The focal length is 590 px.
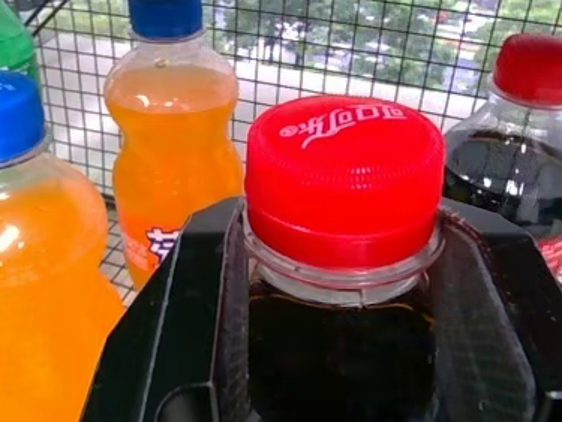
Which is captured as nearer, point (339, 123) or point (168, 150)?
point (339, 123)

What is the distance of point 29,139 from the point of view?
148 millimetres

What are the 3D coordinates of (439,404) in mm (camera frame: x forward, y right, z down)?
(89, 23, 28)

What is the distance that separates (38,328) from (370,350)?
0.12 metres

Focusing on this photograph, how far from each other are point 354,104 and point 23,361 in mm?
131

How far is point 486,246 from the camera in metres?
0.08

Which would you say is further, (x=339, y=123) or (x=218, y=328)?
(x=339, y=123)

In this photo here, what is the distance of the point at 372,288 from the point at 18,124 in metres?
0.11

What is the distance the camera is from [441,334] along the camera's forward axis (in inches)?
3.30

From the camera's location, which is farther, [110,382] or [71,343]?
[71,343]

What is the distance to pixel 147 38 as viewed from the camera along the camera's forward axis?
23.5cm

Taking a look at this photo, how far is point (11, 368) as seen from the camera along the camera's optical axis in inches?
6.64

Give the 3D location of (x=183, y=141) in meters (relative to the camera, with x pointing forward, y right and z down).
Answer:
(0.245, -0.041, -0.029)

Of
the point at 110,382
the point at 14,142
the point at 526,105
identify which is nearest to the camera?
the point at 110,382

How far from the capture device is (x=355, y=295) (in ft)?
0.27

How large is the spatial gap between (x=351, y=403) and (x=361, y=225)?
2.9 cm

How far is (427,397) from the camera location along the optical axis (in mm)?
88

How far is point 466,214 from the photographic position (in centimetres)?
8.7

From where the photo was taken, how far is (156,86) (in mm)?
236

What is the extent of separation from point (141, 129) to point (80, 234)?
0.09 m

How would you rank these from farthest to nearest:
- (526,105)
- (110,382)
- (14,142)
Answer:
1. (526,105)
2. (14,142)
3. (110,382)

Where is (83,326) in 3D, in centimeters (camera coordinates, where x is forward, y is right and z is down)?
(18.2, -6.2, 3.6)

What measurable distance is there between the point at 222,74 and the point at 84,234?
0.11 m
